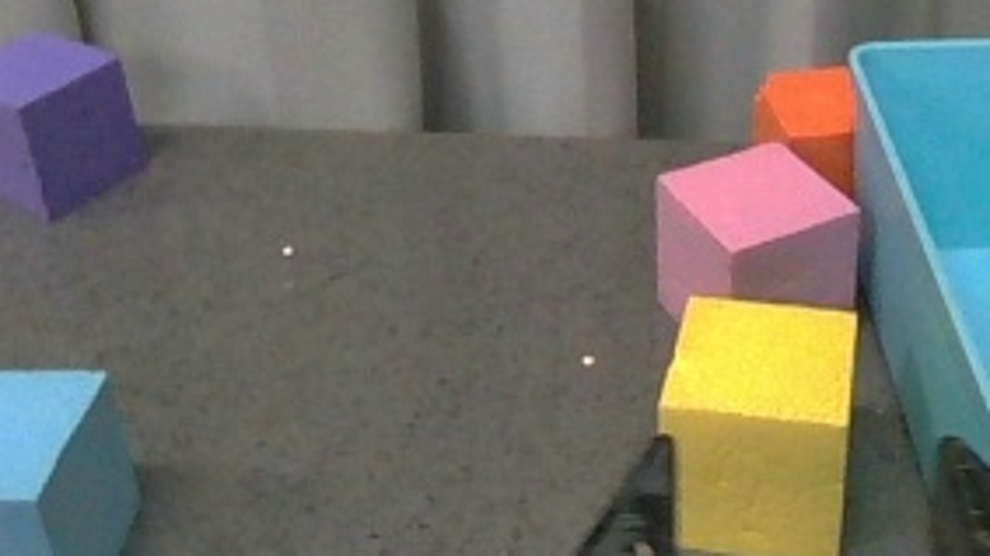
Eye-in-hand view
is the yellow cube thinner than 0.023 meters across
Answer yes or no.
no
What's the physical length of the yellow cube?
around 0.081 meters
Find the distance between the yellow cube and the camera.
around 0.429 meters
